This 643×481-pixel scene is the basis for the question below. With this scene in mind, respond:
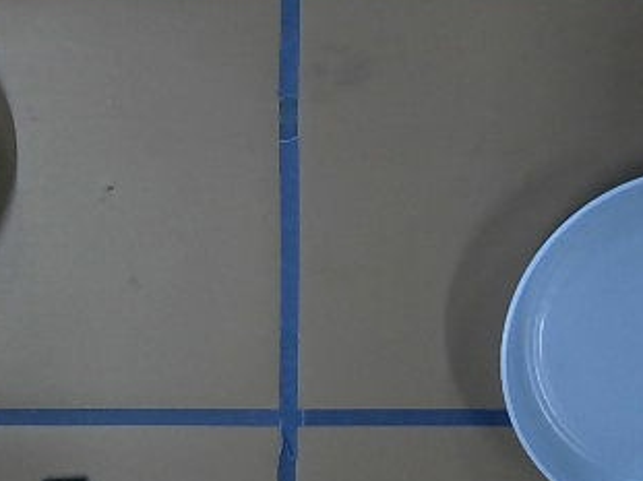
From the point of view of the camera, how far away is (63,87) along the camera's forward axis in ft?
1.60

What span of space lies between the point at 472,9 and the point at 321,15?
0.08 meters

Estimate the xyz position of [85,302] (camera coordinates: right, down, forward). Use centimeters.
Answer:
(-12.7, 3.3, 52.1)

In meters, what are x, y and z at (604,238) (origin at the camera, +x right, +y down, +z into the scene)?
(0.147, -0.001, 0.503)

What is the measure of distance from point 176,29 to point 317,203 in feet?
0.38

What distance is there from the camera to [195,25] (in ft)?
1.57

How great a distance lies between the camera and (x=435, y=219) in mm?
509

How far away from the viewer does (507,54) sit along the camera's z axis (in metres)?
0.48

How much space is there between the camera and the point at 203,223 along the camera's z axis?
0.51 meters

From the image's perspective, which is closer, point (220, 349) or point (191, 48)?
point (191, 48)

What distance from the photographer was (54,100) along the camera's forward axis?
48.8 cm

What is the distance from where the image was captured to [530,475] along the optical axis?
0.55m

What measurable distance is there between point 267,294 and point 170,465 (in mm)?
114

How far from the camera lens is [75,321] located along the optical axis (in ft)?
1.72

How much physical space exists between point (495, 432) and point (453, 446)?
0.079 feet

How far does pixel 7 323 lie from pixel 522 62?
30.6 centimetres

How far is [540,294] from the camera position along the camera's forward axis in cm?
51.1

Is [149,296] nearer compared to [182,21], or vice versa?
[182,21]

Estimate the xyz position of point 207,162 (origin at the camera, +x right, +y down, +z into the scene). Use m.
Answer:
(-0.059, -0.041, 0.499)

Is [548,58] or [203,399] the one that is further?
[203,399]
